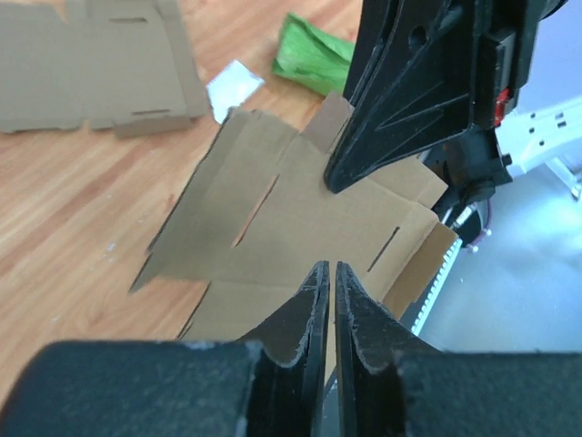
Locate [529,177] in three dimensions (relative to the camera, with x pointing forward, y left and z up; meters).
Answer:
(0.666, -0.432, 0.074)

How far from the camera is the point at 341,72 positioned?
51.6cm

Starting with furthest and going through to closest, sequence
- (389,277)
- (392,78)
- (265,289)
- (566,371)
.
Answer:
(389,277)
(265,289)
(392,78)
(566,371)

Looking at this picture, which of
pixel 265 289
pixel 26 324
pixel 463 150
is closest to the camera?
pixel 265 289

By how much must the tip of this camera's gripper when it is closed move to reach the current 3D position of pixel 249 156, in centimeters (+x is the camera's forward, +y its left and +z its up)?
(1.6, 3.2, 4.4)

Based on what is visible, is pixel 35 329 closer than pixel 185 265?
No

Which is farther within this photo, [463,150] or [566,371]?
[463,150]

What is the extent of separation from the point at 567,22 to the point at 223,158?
26.43 inches

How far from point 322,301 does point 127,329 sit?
1.123ft

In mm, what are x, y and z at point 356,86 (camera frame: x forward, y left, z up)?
(178, -30, 60)

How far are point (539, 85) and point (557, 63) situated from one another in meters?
0.050

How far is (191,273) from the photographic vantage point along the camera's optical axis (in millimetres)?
178

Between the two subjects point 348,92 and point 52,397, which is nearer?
point 52,397

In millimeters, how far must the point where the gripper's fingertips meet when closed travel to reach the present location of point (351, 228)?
90

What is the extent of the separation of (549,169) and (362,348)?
31.38 inches

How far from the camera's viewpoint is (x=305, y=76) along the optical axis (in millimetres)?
518

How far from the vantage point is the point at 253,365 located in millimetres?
38

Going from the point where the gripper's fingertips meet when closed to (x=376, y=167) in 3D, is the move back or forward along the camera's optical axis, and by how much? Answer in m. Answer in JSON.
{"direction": "forward", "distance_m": 0.051}

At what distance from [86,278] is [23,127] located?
0.164 meters

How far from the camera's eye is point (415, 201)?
25.4cm

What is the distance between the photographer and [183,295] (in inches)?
16.62

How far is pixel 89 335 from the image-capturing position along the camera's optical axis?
384 millimetres

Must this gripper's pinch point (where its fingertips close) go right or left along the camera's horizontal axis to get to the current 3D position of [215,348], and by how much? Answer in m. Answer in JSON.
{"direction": "left", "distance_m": 0.022}

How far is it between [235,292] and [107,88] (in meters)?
0.363

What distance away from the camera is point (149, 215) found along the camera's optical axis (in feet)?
1.433

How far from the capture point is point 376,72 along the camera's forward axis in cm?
16.9

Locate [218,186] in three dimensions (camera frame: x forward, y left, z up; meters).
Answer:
(0.163, 0.029, 0.013)
